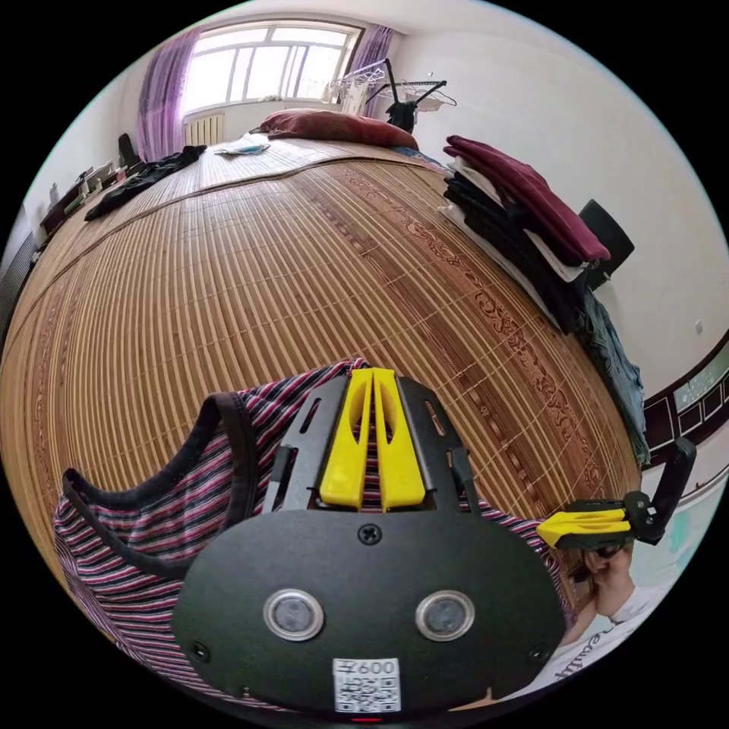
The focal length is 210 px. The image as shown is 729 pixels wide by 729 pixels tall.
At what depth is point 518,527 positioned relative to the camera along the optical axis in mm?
177

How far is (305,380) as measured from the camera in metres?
0.196
